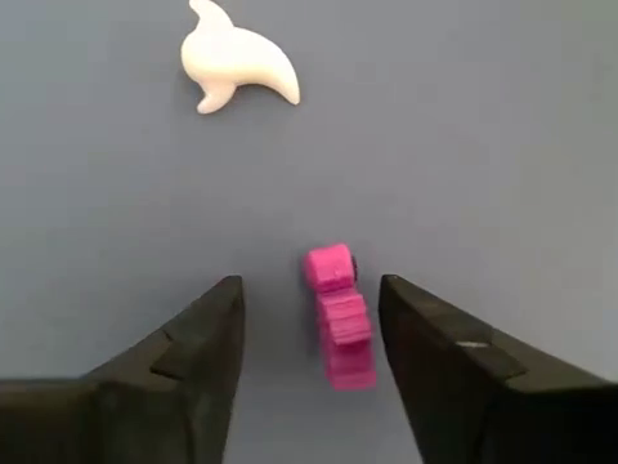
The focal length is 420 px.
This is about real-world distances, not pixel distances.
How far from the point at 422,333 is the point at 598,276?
3.15 inches

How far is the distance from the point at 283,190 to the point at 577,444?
0.080 metres

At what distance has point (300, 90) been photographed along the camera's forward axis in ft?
0.377

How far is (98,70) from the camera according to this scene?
0.338 feet

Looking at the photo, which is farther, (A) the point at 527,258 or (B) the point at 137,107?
(A) the point at 527,258

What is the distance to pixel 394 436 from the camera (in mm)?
115

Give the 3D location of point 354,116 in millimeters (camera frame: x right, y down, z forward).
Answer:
(12, -32, 118)

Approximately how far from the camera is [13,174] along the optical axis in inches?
3.81

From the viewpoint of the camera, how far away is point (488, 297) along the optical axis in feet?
0.407

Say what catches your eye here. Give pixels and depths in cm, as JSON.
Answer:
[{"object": "magenta trinket", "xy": [337, 316], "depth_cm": 9.9}, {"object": "white ghost-shaped trinket", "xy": [237, 70], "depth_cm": 10.3}]

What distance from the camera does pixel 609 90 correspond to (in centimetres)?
13.8

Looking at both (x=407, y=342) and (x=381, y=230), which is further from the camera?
(x=381, y=230)

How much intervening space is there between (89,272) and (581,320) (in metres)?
0.138

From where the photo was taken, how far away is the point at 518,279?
12.6 centimetres

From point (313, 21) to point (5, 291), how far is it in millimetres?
106

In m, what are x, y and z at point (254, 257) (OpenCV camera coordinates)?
(-0.014, 0.007, 0.109)

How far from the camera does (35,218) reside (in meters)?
0.097

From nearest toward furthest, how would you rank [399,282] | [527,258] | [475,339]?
[475,339] < [399,282] < [527,258]
